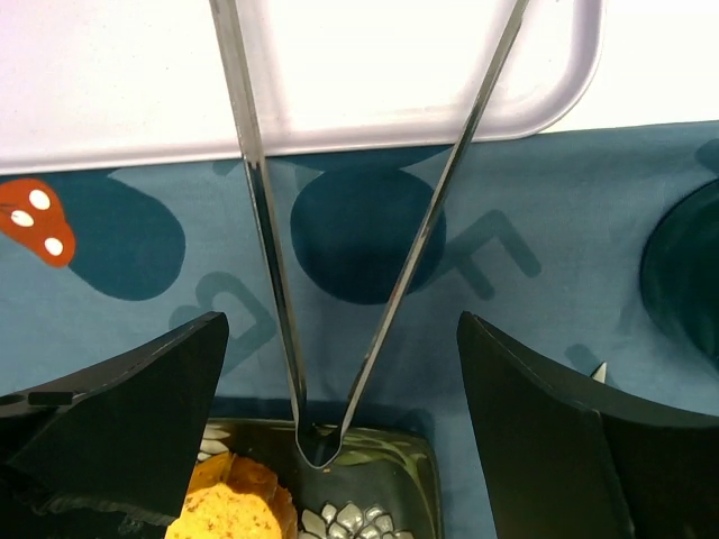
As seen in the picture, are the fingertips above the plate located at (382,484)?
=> yes
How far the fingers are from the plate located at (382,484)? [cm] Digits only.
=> 13.0
